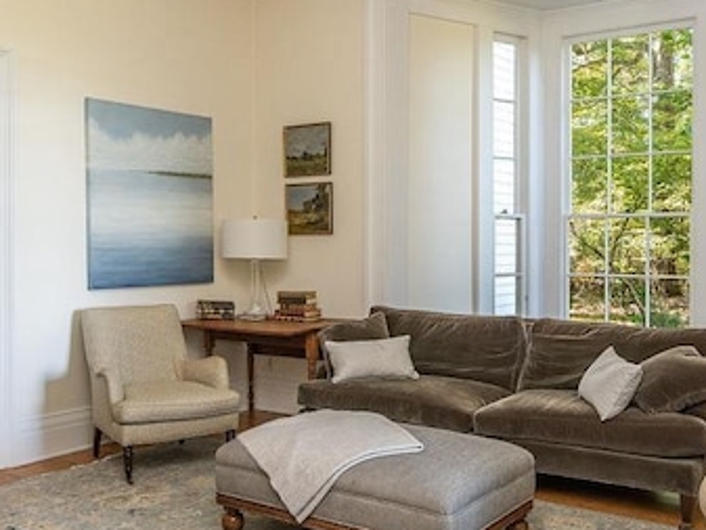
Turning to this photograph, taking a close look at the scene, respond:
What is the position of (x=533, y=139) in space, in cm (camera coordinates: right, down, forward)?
(156, -109, 710)

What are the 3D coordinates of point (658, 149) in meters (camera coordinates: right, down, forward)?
(2.49, -0.94, 6.68)

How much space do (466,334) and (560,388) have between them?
0.68 meters

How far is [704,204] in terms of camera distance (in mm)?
6294

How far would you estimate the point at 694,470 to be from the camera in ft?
12.1

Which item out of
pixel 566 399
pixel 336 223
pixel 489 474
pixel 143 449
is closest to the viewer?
pixel 489 474

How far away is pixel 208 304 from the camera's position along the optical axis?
5633 millimetres

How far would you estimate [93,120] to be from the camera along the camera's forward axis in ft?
16.4

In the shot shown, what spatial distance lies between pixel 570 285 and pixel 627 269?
0.50 meters

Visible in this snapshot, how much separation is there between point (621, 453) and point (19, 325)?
3.31m

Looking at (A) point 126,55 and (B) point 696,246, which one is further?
(B) point 696,246

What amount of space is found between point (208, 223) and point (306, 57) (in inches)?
56.2

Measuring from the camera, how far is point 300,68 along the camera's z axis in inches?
237

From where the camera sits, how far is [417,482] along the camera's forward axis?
3016mm

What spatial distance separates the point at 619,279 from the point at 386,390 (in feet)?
10.4

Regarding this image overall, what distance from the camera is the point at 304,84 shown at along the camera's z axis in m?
6.02

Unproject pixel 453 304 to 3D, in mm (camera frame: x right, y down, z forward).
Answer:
(809, 320, 6589)

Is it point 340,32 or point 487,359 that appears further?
point 340,32

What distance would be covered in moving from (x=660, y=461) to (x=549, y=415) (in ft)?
1.78

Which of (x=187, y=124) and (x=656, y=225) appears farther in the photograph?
(x=656, y=225)

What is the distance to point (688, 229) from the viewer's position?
21.5 ft

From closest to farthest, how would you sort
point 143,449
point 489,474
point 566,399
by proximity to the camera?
point 489,474, point 566,399, point 143,449

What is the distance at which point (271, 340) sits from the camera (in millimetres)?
5253
